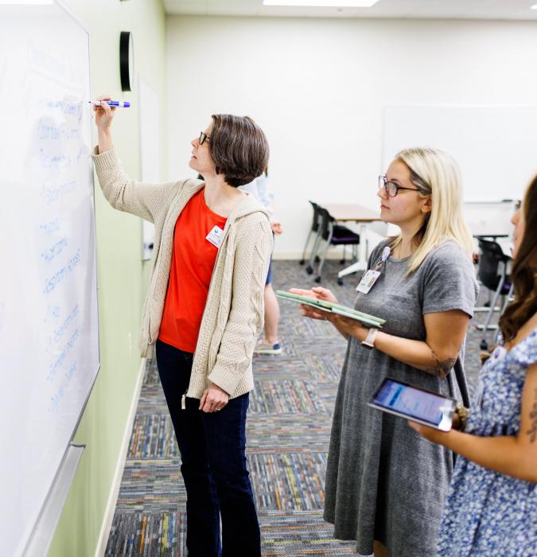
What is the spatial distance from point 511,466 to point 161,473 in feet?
6.19

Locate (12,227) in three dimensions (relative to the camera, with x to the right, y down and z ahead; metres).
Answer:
(-0.40, -0.08, 0.88)

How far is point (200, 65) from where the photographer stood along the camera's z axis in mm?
6617

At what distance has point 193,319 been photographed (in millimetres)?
1586

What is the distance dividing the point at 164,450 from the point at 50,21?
2085mm

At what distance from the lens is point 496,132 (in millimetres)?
7074

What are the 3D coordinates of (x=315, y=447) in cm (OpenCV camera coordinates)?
(23, 84, 277)

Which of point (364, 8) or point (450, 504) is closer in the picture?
point (450, 504)

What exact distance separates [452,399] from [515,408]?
136mm

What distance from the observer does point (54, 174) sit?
44.6 inches

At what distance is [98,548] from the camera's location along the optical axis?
73.9 inches

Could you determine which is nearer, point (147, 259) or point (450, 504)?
point (450, 504)

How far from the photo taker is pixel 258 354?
3.98 meters

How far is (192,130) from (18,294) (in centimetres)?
619

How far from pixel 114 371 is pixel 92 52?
1212 mm

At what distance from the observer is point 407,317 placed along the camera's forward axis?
4.74ft

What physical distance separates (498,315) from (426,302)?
13.0ft

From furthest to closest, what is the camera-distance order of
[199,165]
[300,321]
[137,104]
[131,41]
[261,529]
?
[300,321] → [137,104] → [131,41] → [261,529] → [199,165]

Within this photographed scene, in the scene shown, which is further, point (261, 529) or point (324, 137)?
point (324, 137)

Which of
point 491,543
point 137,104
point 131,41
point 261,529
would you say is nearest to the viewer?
point 491,543

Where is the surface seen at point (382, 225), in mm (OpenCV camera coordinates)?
(1223, -569, 6004)

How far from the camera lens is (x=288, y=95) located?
6797 mm

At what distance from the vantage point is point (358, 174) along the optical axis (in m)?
7.09
